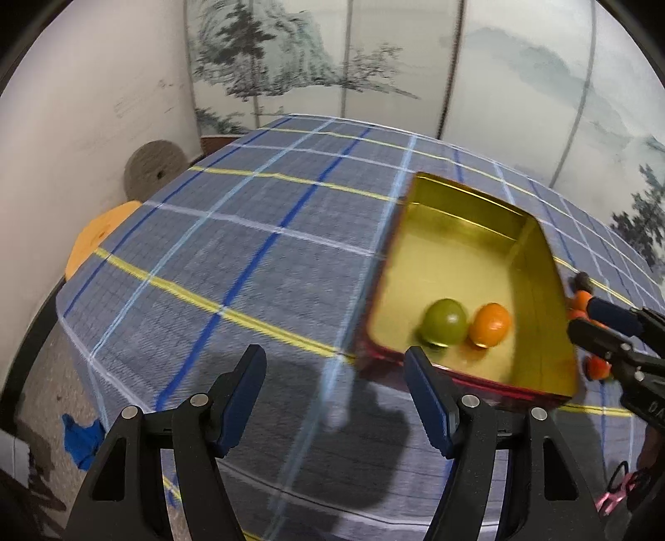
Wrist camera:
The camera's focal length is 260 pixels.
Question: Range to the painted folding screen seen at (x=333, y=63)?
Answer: 82.2 centimeters

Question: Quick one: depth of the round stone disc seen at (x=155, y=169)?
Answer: 110.5 centimeters

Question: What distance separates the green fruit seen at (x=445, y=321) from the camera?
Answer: 16.7 centimeters

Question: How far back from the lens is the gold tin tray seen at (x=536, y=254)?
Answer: 23.1 centimeters

